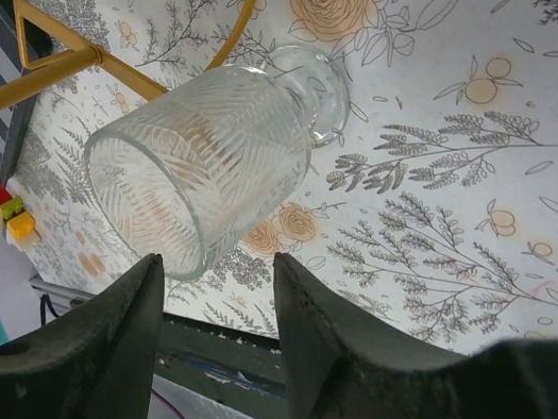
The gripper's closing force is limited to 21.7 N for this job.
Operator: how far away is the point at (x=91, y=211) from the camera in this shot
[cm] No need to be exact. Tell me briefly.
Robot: It's 49 cm away.
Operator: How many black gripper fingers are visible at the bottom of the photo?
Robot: Two.
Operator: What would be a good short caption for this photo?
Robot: Gripper approaching a glass goblet on its side
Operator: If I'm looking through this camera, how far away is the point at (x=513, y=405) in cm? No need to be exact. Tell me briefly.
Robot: Somewhere near 3 cm.
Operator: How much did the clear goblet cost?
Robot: Can't tell from the photo.
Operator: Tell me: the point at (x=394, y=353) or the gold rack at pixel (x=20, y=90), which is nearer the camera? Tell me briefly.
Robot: It's the point at (x=394, y=353).
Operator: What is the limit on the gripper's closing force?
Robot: The closing force is limited to 21.7 N.
